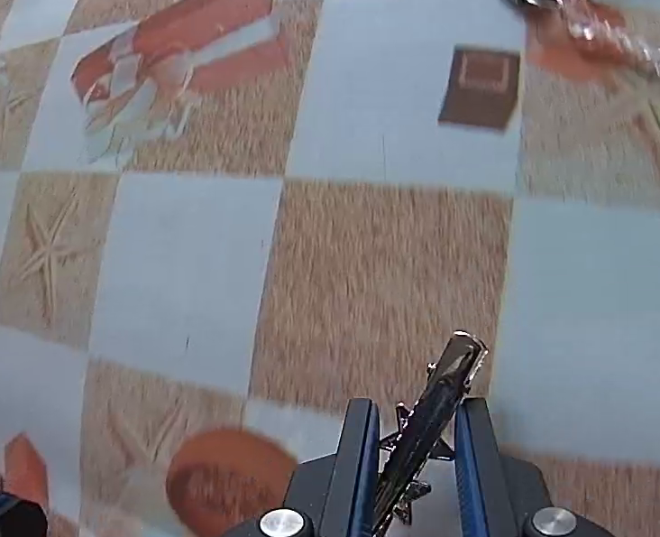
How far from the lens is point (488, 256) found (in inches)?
5.38

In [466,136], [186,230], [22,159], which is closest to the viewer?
[466,136]

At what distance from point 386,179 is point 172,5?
0.387 ft

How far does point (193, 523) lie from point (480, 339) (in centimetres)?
10.4

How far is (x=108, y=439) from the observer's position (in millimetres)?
172

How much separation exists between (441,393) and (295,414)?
0.163 ft

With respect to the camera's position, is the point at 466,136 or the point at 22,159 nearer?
the point at 466,136

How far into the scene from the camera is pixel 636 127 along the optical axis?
0.416 feet

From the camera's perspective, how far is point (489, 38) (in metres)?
0.145

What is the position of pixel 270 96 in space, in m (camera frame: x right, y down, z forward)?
(-0.020, -0.054, 0.168)

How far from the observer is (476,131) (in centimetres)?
14.3

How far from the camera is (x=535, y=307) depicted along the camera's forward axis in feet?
0.429

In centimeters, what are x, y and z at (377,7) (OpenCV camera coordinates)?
(1.3, -8.2, 16.0)

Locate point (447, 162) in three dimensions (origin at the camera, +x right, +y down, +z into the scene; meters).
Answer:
(0.031, -0.028, 0.144)

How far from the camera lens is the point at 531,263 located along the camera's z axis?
13.2 cm

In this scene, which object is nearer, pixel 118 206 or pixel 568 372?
pixel 568 372

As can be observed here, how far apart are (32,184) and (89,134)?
0.121ft

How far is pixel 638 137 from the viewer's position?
4.97 inches

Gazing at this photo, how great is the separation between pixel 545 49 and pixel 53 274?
18.5cm

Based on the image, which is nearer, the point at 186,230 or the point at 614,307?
the point at 614,307

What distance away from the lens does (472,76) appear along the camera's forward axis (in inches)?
5.73

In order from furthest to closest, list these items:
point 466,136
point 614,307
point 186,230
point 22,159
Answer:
point 22,159, point 186,230, point 466,136, point 614,307

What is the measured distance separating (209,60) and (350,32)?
0.051 meters
